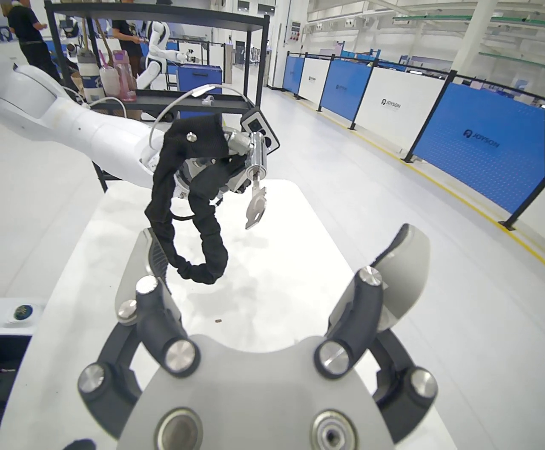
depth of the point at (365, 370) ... 30 centimetres.
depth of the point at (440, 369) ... 83 centimetres.
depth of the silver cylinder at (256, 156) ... 17 centimetres.
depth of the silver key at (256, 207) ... 15 centimetres.
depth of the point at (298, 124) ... 370 centimetres.
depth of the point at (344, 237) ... 152 centimetres.
